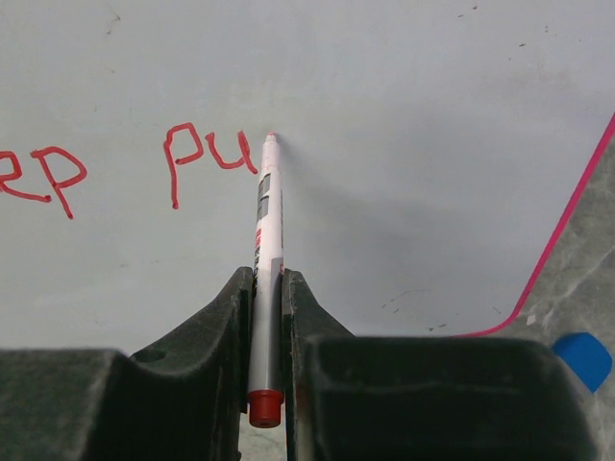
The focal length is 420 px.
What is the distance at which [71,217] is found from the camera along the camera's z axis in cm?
20.9

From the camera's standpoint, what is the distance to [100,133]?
18.4cm

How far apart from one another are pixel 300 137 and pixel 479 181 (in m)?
0.12

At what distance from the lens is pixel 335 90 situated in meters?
0.20

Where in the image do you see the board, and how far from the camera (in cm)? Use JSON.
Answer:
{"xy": [412, 115], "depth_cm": 21.3}

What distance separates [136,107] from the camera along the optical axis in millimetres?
180

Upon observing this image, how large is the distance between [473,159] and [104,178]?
19.9cm

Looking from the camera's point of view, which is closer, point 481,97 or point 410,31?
point 410,31

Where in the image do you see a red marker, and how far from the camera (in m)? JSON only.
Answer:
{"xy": [268, 220], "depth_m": 0.154}

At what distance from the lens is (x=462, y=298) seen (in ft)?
1.08

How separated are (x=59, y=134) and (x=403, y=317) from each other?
10.30 inches

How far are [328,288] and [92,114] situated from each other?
0.18 meters

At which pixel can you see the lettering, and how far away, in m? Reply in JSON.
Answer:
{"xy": [16, 176], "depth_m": 0.188}

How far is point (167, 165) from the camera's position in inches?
7.95

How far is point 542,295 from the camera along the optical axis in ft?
1.33

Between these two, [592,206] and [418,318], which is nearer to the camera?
[418,318]

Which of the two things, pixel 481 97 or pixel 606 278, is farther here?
pixel 606 278

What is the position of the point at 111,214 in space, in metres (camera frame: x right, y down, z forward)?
(-0.102, -0.008, 0.213)

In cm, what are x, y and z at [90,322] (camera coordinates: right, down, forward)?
(-14.0, 5.9, 26.1)

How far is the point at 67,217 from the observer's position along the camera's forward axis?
0.684 feet
